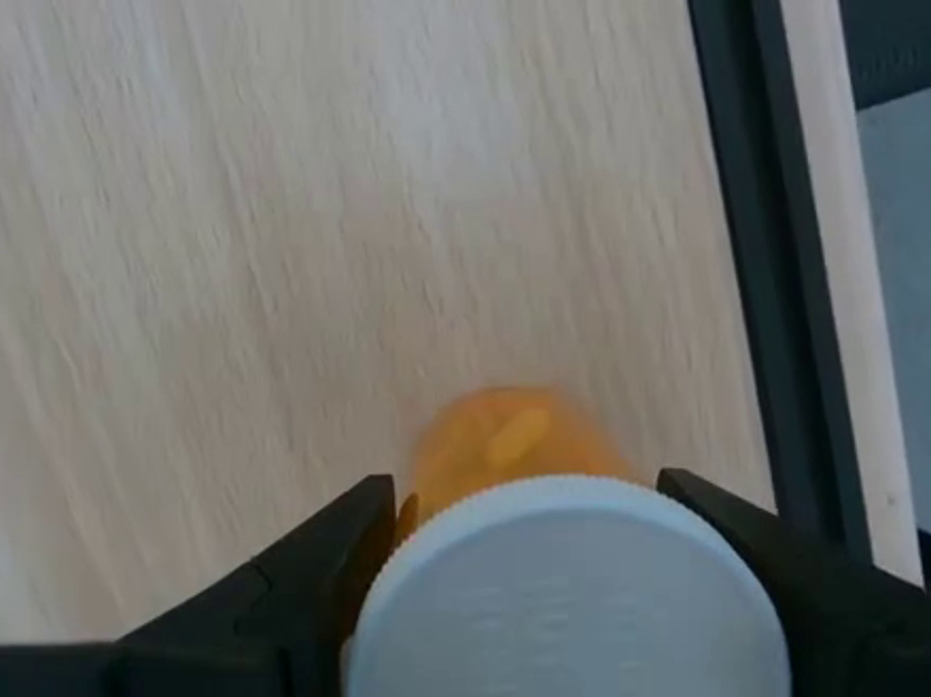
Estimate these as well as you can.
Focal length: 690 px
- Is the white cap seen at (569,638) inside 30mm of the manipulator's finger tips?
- No
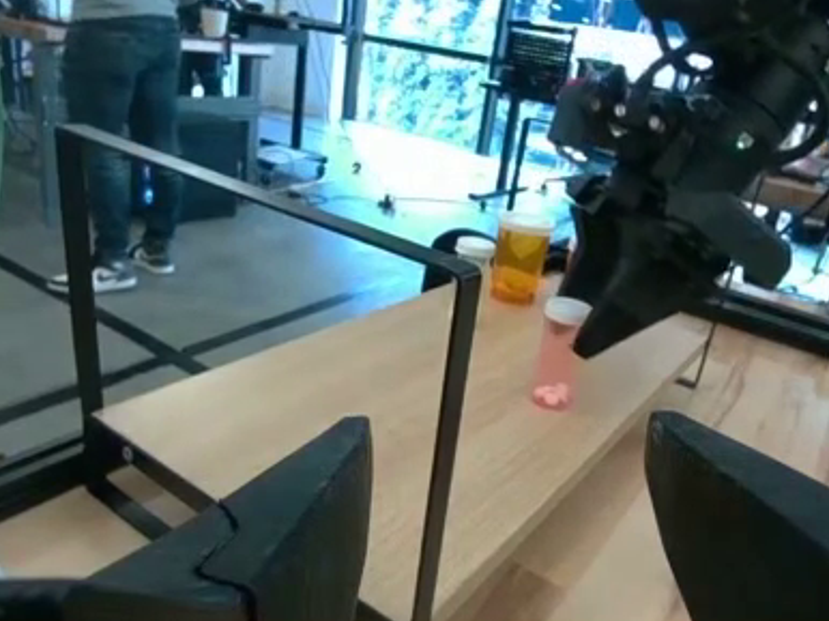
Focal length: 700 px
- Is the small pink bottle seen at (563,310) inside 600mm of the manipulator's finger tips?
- Yes
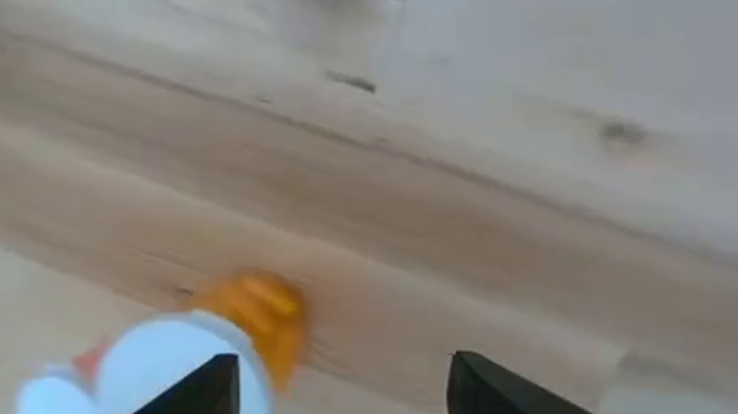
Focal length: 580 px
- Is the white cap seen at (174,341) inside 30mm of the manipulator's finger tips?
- No
